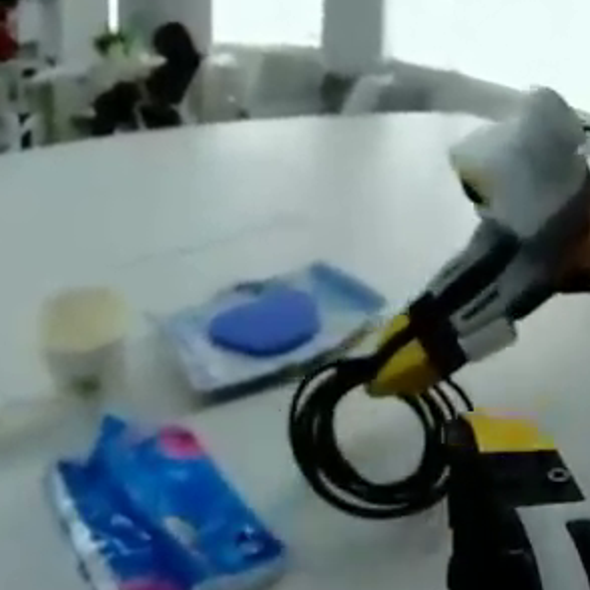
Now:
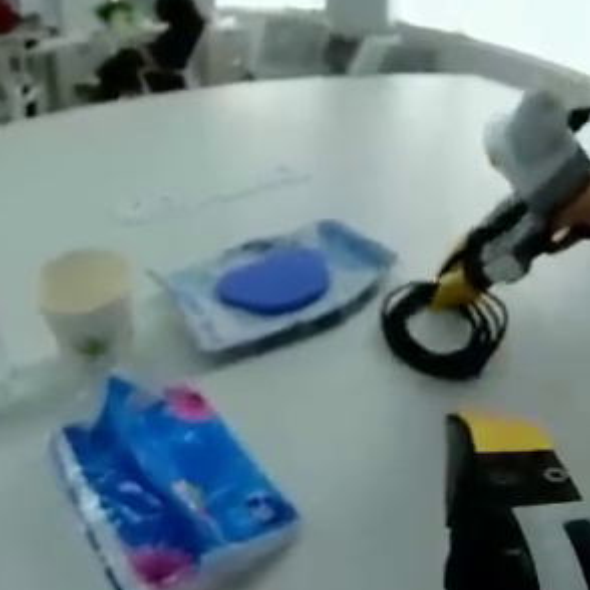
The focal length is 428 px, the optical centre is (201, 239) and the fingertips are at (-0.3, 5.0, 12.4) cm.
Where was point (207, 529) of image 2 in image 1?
[196, 562]
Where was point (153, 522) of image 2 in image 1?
[143, 555]
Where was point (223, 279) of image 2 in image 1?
[215, 320]
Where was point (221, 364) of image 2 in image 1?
[212, 404]
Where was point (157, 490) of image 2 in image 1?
[148, 525]
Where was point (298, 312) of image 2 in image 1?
[288, 353]
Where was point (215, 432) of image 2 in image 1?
[205, 470]
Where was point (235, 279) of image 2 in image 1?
[227, 321]
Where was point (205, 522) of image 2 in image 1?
[195, 556]
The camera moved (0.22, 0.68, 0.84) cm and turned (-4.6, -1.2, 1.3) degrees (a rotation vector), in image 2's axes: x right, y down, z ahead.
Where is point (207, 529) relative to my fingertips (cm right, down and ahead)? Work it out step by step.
Same point in image 1: (196, 562)
Lens distortion: too large to triangulate
Estimated depth ≈ 17.3 cm
Right of the camera ≈ 0.3 cm
Down from the camera ≈ 14.1 cm
Offset = (right, down, depth) - fingertips = (0.3, 14.1, 17.3) - (-0.3, 5.0, 12.4) = (0.6, 9.1, 4.9) cm
Between the fingers? no
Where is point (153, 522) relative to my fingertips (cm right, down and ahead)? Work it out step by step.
Same point in image 1: (143, 555)
Lens distortion: too large to triangulate
Estimated depth ≈ 18.7 cm
Right of the camera ≈ -2.5 cm
Down from the camera ≈ 14.9 cm
Offset = (right, down, depth) - fingertips = (-2.5, 14.9, 18.7) - (-0.3, 5.0, 12.4) = (-2.2, 9.9, 6.3) cm
Between the fingers? no
